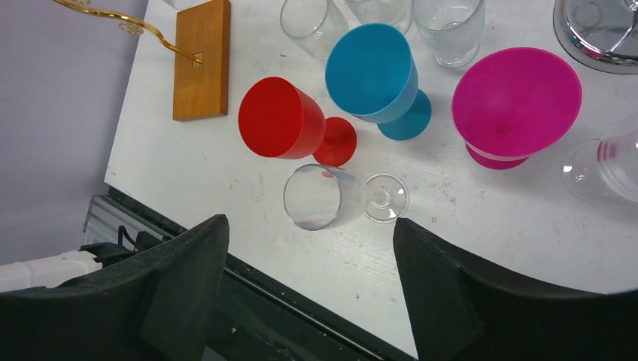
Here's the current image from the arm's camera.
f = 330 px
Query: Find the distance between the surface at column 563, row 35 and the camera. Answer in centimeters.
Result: 36.3 centimeters.
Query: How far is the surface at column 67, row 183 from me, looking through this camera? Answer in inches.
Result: 27.4 inches.
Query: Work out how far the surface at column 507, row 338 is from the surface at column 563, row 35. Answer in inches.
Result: 17.0 inches.
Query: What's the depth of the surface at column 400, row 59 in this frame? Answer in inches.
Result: 11.9 inches.
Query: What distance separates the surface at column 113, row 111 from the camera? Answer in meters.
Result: 0.731 meters.
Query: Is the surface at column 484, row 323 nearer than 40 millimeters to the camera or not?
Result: No.
